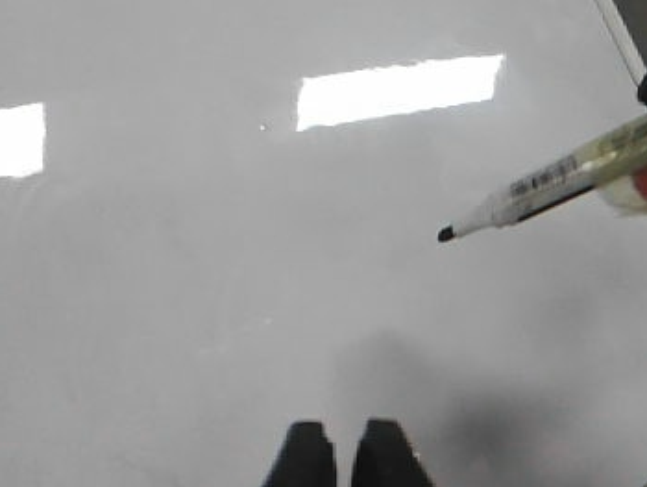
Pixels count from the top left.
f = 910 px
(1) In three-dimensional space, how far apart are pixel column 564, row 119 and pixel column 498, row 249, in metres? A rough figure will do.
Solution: Somewhere around 0.13 m.
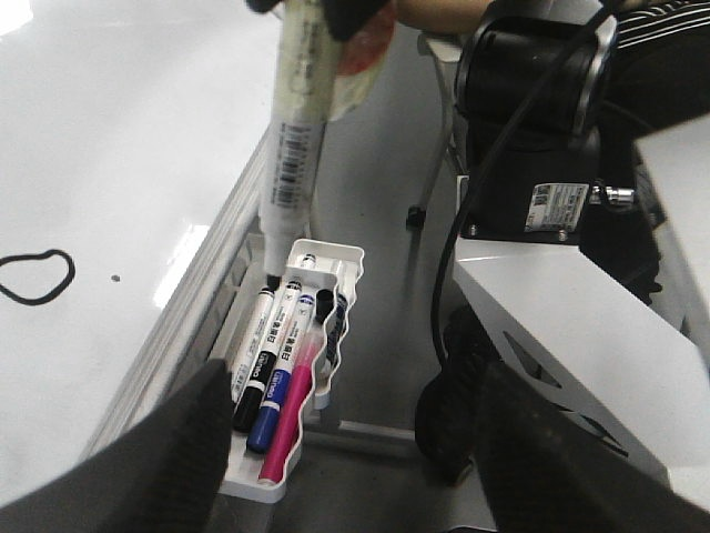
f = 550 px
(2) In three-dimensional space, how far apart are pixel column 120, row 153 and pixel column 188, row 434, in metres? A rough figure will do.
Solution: Somewhere around 0.24 m.
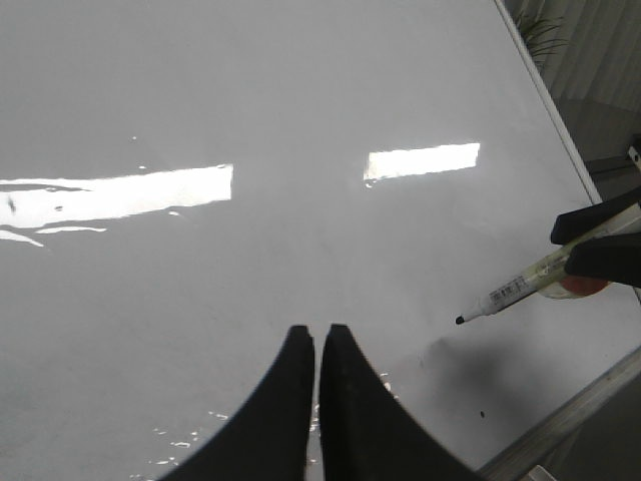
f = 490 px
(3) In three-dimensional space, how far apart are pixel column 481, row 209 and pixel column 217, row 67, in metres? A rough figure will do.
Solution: Somewhere around 0.25 m.
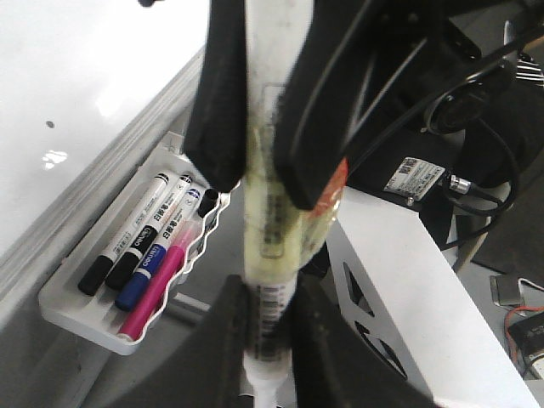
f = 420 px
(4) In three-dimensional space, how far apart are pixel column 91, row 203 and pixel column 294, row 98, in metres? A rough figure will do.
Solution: Somewhere around 0.16 m.
